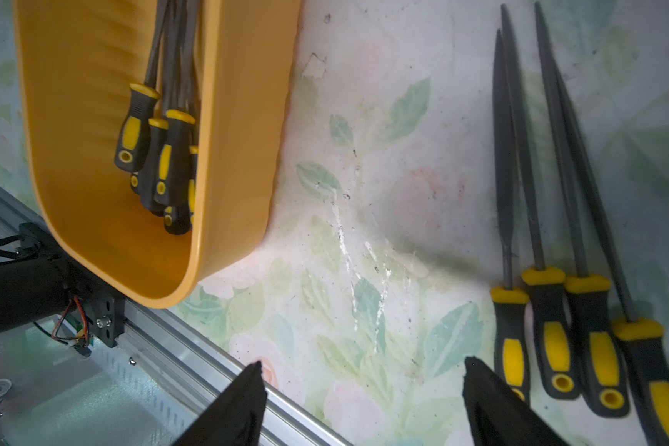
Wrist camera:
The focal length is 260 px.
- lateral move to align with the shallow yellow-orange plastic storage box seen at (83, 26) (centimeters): left: 18.0
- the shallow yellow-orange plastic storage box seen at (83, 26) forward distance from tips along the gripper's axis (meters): 0.140
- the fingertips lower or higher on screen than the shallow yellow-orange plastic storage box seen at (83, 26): lower
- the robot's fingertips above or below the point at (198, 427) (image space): above
